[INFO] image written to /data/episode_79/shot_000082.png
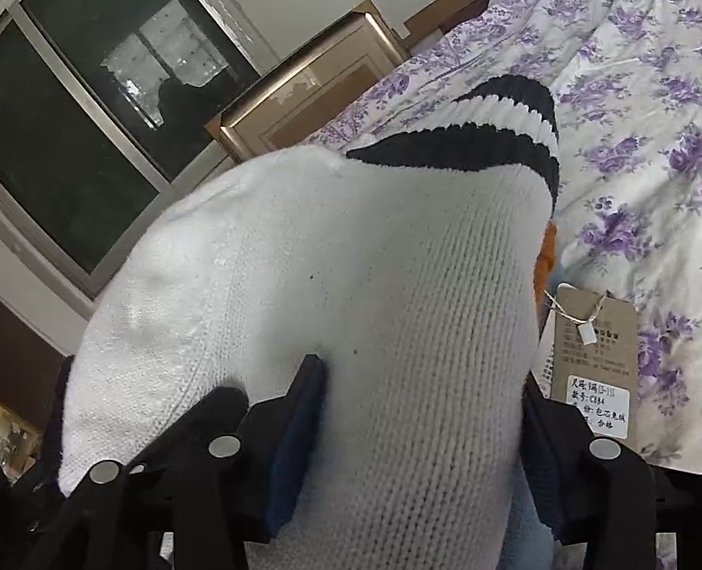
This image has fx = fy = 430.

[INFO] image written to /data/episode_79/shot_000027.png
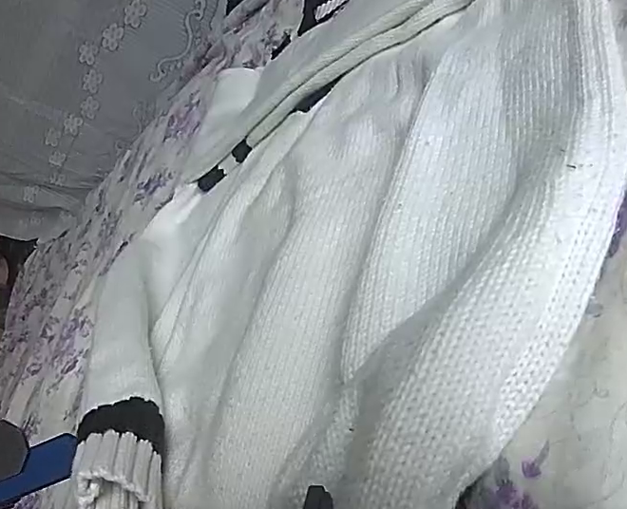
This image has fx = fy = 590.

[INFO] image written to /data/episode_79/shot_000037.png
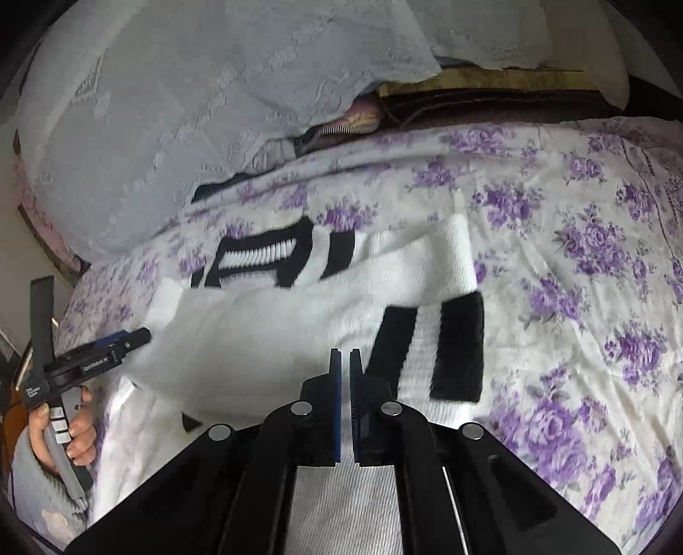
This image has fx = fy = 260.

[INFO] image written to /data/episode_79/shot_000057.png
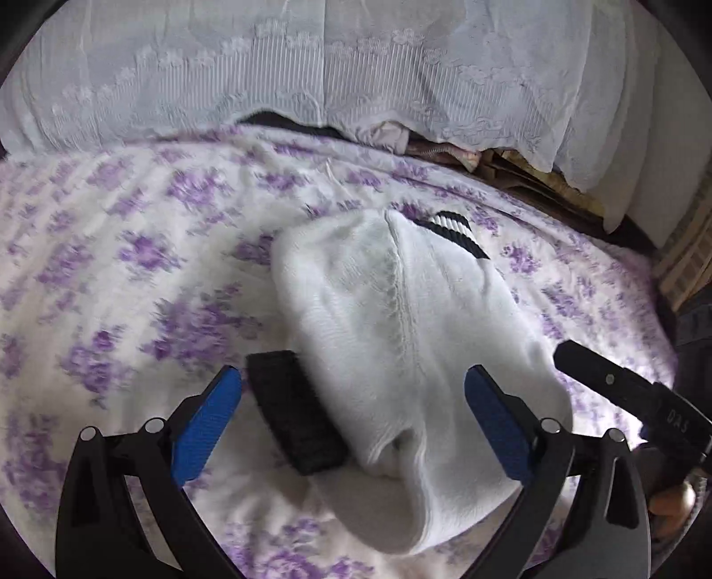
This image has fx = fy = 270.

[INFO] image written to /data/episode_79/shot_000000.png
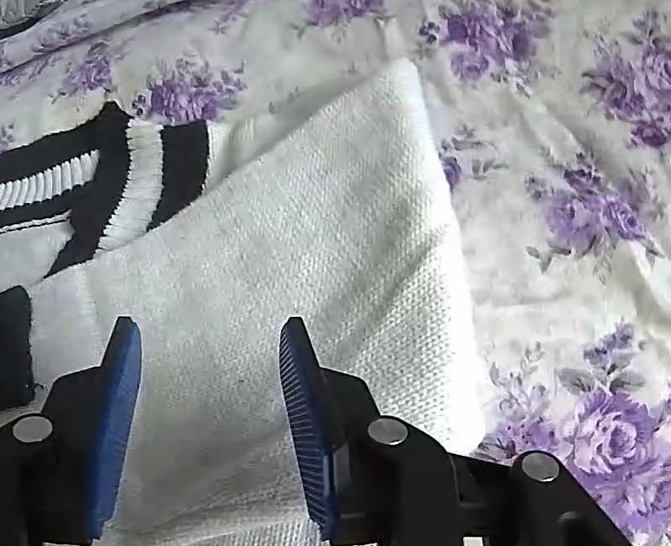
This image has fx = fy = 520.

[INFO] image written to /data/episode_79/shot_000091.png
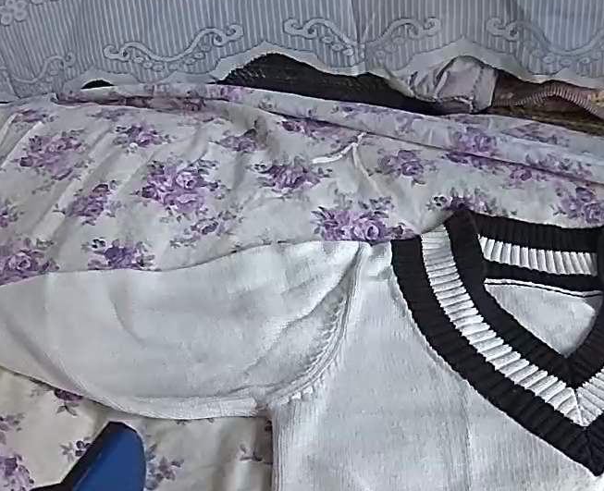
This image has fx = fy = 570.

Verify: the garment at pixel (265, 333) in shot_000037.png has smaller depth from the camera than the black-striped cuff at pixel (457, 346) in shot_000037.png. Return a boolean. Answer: False
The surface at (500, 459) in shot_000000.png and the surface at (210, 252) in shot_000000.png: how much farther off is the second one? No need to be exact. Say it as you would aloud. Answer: Fifty-four millimetres.
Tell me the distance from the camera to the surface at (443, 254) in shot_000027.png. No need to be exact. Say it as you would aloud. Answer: One hundred forty-one millimetres.
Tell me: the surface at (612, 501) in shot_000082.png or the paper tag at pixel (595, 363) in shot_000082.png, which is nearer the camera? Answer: The surface at (612, 501) in shot_000082.png.
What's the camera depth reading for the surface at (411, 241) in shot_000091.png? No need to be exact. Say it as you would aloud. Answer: Four hundred twenty-four millimetres.
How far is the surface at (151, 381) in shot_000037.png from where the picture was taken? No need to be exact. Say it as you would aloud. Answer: One hundred ninety-five millimetres.
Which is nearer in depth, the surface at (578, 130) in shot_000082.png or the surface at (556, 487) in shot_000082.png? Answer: The surface at (556, 487) in shot_000082.png.
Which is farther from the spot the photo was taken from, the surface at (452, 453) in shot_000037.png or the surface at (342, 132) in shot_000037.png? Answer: The surface at (342, 132) in shot_000037.png.
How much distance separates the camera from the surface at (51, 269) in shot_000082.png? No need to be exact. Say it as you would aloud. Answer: One thousand two hundred thirty-four millimetres.
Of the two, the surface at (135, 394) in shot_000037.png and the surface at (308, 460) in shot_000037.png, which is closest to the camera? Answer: The surface at (308, 460) in shot_000037.png.
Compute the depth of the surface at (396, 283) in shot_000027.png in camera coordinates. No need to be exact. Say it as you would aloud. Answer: One hundred forty-four millimetres.
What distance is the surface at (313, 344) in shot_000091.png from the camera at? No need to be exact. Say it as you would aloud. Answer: Three hundred forty-five millimetres.
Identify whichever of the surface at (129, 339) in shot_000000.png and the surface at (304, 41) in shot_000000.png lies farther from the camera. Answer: The surface at (304, 41) in shot_000000.png.
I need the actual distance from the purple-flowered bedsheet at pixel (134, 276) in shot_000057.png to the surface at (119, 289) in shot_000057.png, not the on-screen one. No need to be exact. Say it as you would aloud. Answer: Sixteen millimetres.
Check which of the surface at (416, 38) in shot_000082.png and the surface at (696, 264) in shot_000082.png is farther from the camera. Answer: The surface at (416, 38) in shot_000082.png.
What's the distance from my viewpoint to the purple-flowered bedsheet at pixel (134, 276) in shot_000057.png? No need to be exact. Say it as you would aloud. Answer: One hundred fifty-six millimetres.
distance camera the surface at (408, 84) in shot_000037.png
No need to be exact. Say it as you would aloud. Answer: Three hundred one millimetres.
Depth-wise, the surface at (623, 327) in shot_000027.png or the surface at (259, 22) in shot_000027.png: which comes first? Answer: The surface at (623, 327) in shot_000027.png.
